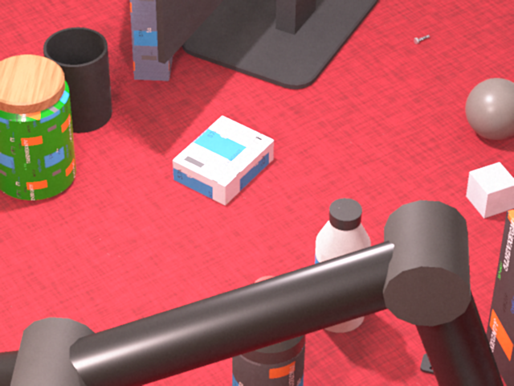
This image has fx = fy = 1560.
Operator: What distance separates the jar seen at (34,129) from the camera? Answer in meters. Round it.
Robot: about 1.5 metres
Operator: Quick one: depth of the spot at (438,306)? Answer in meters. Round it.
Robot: about 1.1 metres
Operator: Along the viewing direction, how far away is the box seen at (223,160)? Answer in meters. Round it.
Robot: about 1.6 metres
